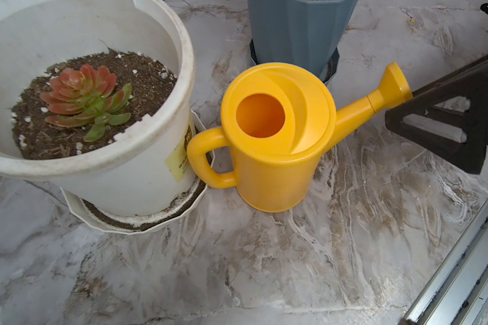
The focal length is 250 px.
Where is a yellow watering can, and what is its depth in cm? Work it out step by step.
Pixel: (282, 121)
Edge pixels: (249, 68), (326, 150)
Size in the image = √((326 - 249)² + (150 - 68)²) = 112 px
Real size ≈ 9.1 cm
Depth = focal length · real size / size in the image = 250 · 9.1 / 112 = 20.3 cm
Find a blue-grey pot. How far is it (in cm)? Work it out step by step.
Pixel: (297, 27)
Edge pixels: (249, 19), (349, 19)
Size in the image = 349 - 249 = 100 px
Real size ≈ 11.4 cm
Depth = focal length · real size / size in the image = 250 · 11.4 / 100 = 28.5 cm
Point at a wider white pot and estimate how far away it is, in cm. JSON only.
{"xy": [49, 19], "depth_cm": 19.9}
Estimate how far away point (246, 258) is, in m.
0.28
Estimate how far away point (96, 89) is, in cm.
20.1
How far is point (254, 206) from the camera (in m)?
0.29
